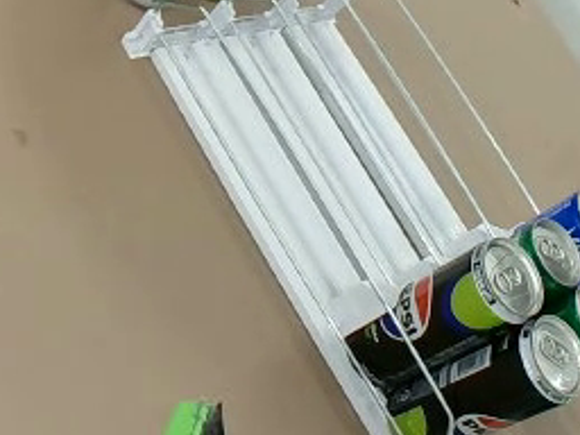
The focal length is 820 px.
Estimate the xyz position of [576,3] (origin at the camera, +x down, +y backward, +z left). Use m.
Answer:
(-0.554, -2.005, -0.748)

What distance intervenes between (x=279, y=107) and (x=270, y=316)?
176 mm

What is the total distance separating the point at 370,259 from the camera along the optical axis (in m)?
0.626

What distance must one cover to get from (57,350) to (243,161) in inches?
8.25

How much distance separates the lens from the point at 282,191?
605 millimetres

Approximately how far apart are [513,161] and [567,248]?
30.4 cm

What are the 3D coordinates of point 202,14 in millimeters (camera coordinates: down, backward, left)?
(-165, -654, 72)

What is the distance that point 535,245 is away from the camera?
20.66 inches

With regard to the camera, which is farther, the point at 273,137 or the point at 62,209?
the point at 273,137

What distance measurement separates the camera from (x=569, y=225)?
0.593 m

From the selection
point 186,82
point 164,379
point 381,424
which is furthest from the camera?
point 186,82

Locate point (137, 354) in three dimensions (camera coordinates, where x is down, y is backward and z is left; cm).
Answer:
(8.3, -48.5, 9.2)

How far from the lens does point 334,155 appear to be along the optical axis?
659mm

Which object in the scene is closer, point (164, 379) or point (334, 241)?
point (164, 379)

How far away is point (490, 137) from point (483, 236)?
0.144 m

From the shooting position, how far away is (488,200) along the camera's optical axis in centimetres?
77.5

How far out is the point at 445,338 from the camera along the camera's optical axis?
498 millimetres

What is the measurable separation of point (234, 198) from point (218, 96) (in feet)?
0.283

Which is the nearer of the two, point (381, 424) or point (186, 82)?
point (381, 424)

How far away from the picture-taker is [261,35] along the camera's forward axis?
67.5 centimetres

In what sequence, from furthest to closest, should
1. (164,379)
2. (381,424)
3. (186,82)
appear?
(186,82) > (381,424) > (164,379)

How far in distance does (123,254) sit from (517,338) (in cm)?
24.7

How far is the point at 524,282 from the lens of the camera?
0.485 metres
